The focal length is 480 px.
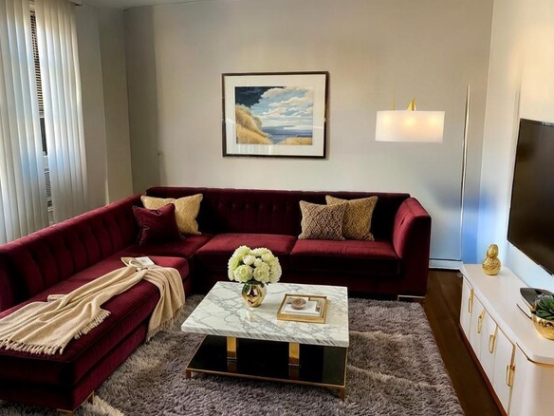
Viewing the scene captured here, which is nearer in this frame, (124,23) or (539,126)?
(539,126)

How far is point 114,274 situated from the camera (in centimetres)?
320

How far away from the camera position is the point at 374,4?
443cm

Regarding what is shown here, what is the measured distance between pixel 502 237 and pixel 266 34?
2806 mm

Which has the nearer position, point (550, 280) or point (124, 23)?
point (550, 280)

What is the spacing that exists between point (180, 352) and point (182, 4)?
3.41 m

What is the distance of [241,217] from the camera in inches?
178

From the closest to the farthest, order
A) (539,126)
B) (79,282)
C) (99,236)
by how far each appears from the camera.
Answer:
(539,126) → (79,282) → (99,236)

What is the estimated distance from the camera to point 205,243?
4120mm

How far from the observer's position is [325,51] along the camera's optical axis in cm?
458

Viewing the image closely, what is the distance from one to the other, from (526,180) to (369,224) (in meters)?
1.53

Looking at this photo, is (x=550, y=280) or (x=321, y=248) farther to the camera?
(x=321, y=248)

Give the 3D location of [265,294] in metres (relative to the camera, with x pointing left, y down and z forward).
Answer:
(0.07, 0.53, 2.93)

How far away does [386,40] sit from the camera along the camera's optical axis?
14.7 feet

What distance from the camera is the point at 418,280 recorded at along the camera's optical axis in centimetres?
375

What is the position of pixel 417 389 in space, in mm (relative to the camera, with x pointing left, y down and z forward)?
(-767, 990, 2653)

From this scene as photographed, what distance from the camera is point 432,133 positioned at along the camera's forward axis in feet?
12.0

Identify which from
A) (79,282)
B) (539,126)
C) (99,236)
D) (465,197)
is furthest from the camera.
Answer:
(465,197)

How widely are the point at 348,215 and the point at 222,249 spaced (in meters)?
1.12

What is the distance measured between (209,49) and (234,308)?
9.59 feet

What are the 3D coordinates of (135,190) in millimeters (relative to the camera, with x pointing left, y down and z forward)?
(1553, -192, 5255)

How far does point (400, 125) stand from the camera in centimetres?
367

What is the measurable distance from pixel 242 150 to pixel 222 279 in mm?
1522
